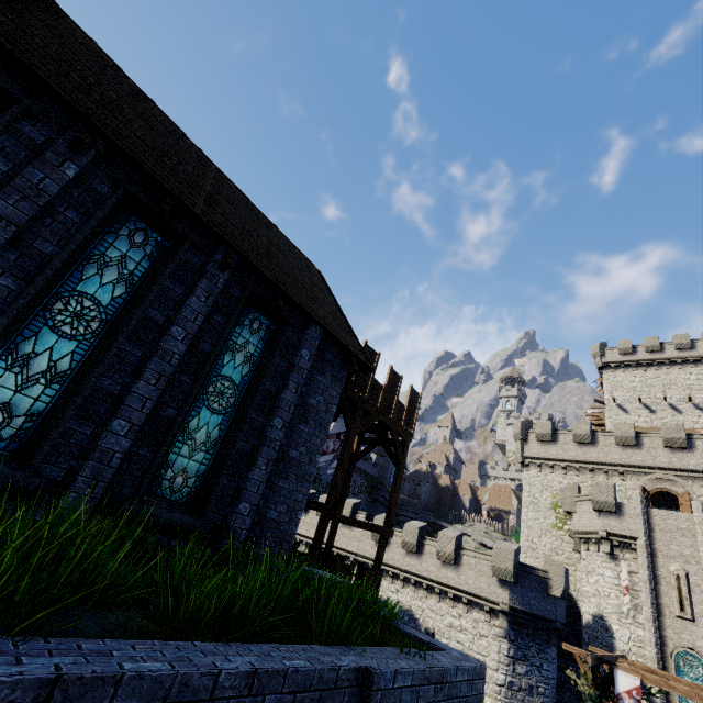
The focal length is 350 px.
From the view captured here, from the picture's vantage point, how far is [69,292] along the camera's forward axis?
6.01m

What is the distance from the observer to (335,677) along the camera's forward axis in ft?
11.8

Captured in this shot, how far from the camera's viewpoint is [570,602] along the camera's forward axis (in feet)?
85.6

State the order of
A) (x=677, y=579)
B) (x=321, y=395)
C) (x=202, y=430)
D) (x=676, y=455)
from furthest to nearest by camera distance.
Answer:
(x=676, y=455) > (x=677, y=579) > (x=321, y=395) > (x=202, y=430)

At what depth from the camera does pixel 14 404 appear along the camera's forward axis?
17.6ft

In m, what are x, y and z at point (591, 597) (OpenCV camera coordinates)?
(16.37, 16.74, 23.97)

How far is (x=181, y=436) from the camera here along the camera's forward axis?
23.4ft

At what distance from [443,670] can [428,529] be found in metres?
65.7

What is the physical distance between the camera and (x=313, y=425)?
980 centimetres

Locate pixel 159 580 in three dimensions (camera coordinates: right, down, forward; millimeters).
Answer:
(-2320, 2772, 4254)

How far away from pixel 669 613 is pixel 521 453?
14.0 m

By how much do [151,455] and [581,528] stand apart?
100 ft

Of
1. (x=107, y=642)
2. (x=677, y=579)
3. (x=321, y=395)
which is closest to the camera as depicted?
(x=107, y=642)

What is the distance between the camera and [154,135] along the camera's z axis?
7879 millimetres

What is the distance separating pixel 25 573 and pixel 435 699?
5065 millimetres

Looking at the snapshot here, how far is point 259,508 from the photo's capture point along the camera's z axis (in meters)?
8.27

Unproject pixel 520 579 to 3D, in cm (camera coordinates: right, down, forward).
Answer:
(1086, 1468, 2264)

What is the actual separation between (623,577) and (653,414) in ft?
75.2

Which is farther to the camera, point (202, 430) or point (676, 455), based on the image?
point (676, 455)

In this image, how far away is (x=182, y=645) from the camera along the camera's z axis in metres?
2.94

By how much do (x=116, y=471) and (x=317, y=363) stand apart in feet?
17.9

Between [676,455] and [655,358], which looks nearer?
[676,455]

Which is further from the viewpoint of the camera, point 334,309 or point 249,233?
point 334,309
